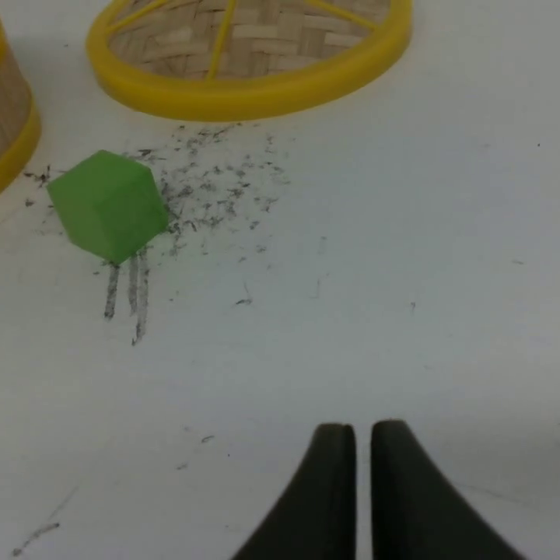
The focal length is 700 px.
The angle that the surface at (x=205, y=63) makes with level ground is 17°.
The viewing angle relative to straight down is 48°.
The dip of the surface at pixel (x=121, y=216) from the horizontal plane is 89°.
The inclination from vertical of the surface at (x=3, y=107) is 1°.
